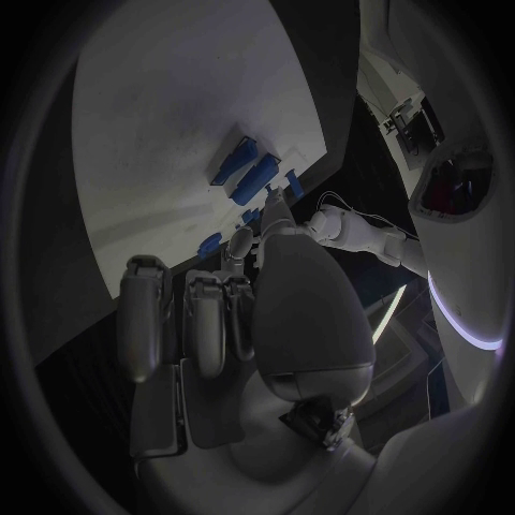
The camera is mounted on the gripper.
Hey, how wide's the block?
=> 2.2 cm.
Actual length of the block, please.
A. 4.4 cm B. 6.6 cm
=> B
